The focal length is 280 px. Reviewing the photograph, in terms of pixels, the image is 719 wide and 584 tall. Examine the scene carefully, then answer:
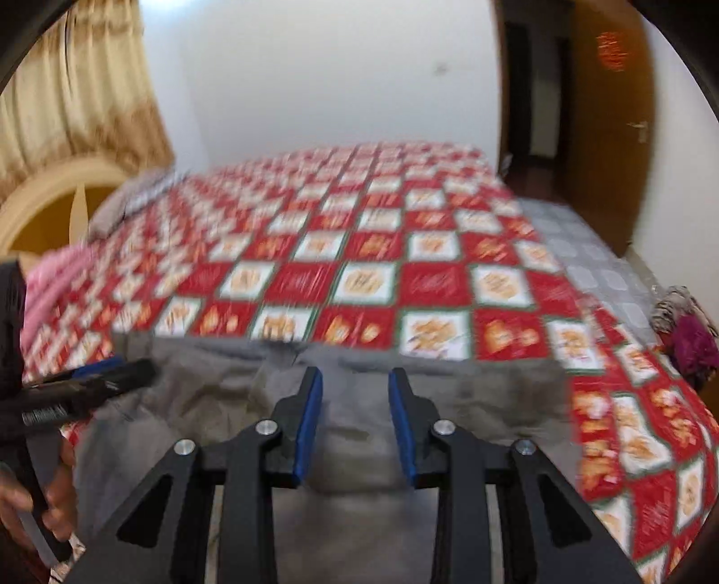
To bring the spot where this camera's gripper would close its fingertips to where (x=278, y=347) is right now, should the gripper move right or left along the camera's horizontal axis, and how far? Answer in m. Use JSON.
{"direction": "left", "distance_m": 0.084}

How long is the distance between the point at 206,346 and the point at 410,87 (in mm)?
1953

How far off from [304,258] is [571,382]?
1.389ft

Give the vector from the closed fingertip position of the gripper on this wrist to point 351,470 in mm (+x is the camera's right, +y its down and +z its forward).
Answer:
(-2, 93, 63)

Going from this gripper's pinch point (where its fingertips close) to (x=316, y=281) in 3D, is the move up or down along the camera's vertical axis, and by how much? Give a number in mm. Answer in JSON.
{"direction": "up", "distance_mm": 73}

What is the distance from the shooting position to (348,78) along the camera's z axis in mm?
1392

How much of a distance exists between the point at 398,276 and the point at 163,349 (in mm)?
356

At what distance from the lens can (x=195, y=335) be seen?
346 millimetres

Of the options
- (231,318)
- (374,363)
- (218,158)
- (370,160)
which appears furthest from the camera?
(218,158)

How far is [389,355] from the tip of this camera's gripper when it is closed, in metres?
0.16

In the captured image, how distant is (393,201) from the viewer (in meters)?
0.56

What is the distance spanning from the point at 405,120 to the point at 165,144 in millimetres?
1699

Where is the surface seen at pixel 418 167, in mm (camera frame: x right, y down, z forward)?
(193, -408, 721)

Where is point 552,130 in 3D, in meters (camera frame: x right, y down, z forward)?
(2.541, -2.251, 2.276)

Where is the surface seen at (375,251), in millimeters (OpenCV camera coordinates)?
(36, -88, 436)

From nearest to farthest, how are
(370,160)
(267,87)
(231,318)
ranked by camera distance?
(231,318) < (370,160) < (267,87)

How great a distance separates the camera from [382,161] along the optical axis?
2.646 ft

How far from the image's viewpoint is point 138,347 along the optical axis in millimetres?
343

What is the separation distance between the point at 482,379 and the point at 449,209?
398mm

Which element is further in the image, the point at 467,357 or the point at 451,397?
the point at 467,357

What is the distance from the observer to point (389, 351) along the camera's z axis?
11.56 inches

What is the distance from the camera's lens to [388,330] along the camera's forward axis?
1.051 ft

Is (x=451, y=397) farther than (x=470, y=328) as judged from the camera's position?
No

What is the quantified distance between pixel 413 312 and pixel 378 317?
44 mm

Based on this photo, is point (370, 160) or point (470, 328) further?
point (370, 160)

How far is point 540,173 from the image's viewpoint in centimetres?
229.6

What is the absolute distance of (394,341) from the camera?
1.013ft
